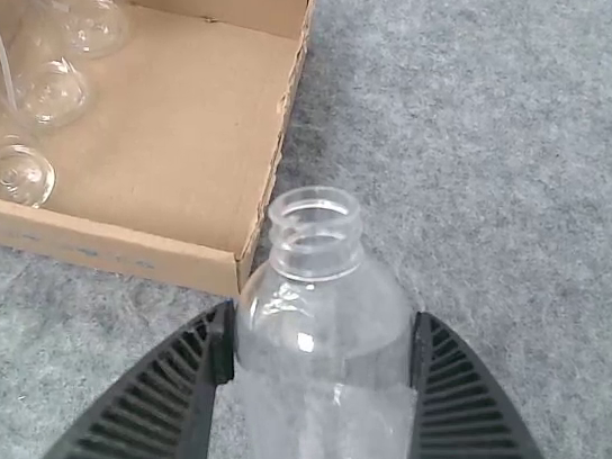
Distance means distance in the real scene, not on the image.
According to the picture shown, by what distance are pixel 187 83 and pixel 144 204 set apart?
0.261ft

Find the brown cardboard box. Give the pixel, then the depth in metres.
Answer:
(97, 245), 0.210 metres

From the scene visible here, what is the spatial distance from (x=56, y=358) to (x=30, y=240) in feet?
0.178

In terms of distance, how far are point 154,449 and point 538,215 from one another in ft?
0.804

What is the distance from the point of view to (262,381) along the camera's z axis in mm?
135

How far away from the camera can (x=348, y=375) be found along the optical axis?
0.132 m

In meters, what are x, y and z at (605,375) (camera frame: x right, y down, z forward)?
(0.141, 0.069, 0.241)

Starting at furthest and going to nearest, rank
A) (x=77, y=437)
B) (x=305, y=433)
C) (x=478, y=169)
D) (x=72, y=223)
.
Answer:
(x=478, y=169) > (x=72, y=223) > (x=305, y=433) > (x=77, y=437)

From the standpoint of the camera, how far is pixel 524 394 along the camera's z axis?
0.769ft

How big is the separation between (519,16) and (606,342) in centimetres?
21.6

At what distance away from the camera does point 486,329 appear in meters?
0.246

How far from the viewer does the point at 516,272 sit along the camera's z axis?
0.260 metres

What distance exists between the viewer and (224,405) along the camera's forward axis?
22.3 cm

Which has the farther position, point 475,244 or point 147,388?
point 475,244

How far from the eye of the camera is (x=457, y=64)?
0.318 meters

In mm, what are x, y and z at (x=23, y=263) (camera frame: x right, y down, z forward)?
(-137, 17, 243)

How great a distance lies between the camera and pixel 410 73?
31.2 centimetres

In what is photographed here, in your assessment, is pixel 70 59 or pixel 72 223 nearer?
pixel 72 223
